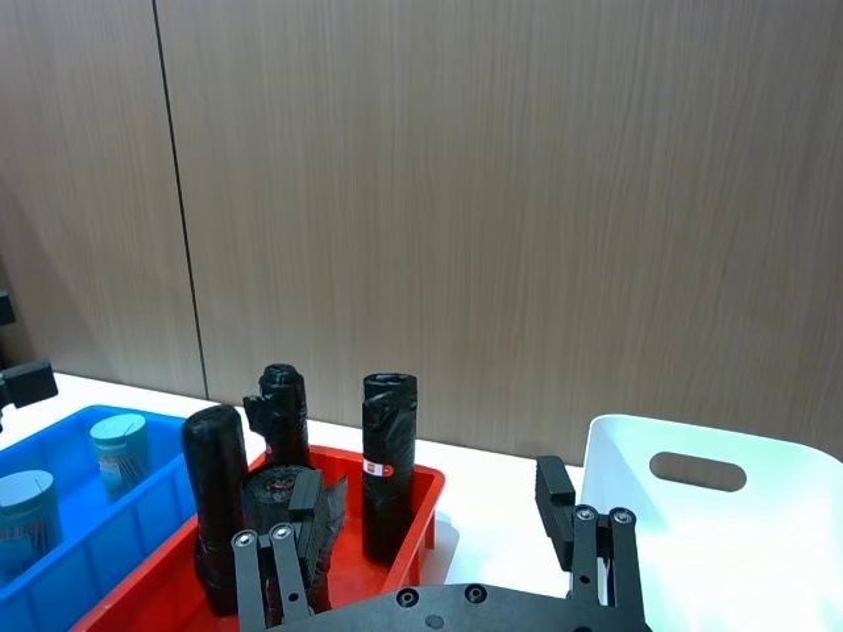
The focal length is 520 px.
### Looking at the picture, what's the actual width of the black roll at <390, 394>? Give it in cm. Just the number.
4.0

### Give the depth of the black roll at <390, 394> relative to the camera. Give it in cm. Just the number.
41.8

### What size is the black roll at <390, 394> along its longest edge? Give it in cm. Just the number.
16.4

